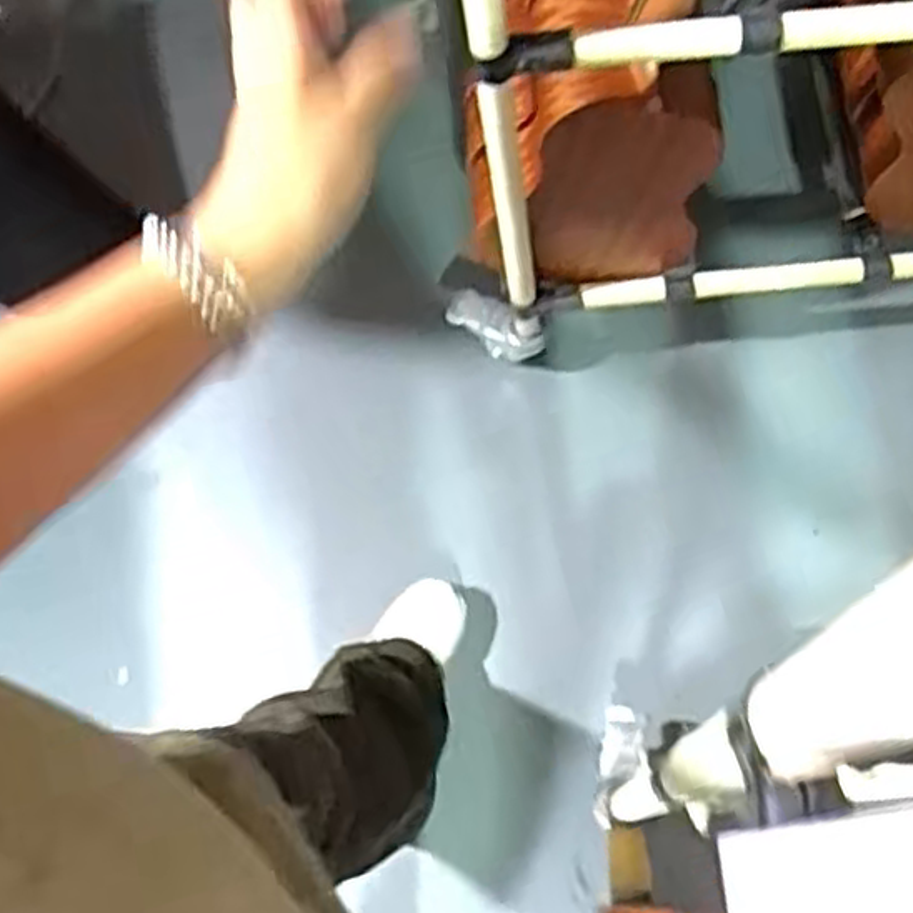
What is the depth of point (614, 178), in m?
1.044
